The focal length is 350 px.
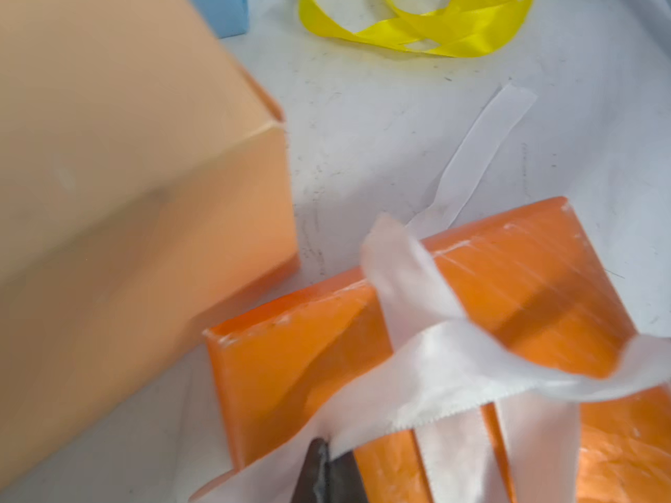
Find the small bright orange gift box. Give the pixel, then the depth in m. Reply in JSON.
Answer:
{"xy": [523, 287], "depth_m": 0.112}

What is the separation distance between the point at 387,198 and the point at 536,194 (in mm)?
91

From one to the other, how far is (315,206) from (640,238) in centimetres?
19.3

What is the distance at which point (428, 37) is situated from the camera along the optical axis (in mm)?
238

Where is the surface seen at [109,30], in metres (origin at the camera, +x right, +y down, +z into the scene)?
(-0.048, -0.044, 0.076)

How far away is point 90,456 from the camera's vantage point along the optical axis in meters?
0.168

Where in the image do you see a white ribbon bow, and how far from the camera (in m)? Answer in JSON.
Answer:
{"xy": [436, 380], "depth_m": 0.085}

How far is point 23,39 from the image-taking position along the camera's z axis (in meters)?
0.074

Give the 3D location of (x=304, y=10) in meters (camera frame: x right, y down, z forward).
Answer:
(-0.021, -0.148, 0.234)

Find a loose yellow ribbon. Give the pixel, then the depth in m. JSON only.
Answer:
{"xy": [425, 23], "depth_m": 0.233}

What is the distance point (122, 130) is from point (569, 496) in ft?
0.445

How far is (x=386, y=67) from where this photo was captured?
236mm

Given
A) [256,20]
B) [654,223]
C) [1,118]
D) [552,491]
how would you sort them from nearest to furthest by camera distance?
[1,118], [552,491], [654,223], [256,20]

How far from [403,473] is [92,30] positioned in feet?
0.419

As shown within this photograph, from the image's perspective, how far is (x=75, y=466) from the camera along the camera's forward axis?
16.6 centimetres

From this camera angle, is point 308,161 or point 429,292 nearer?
point 429,292

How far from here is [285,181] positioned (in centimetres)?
9.7

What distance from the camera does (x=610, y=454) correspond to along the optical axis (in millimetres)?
99

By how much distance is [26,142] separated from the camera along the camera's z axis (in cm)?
6.8

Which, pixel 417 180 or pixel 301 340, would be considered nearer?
pixel 301 340
